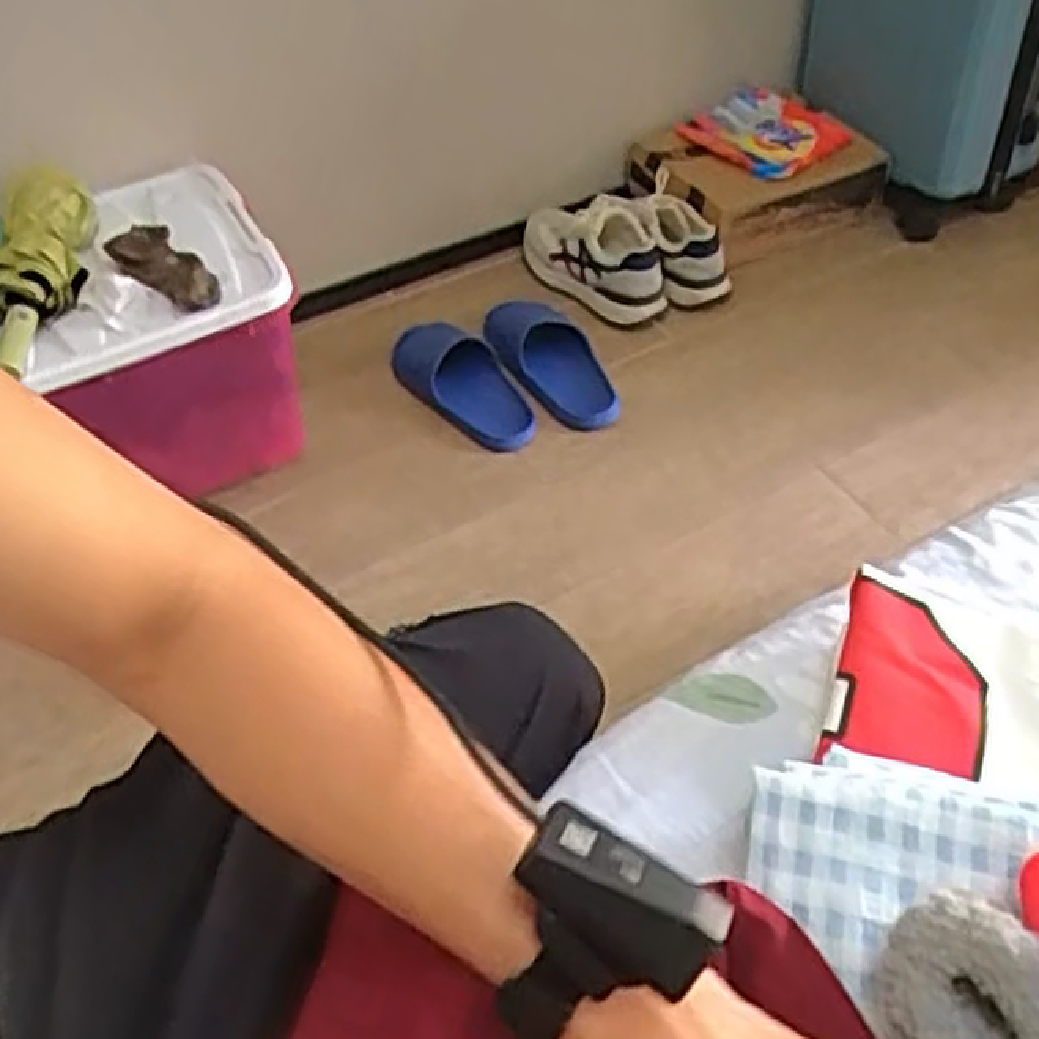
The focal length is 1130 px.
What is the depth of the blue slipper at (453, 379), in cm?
150.9
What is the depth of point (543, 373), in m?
1.516
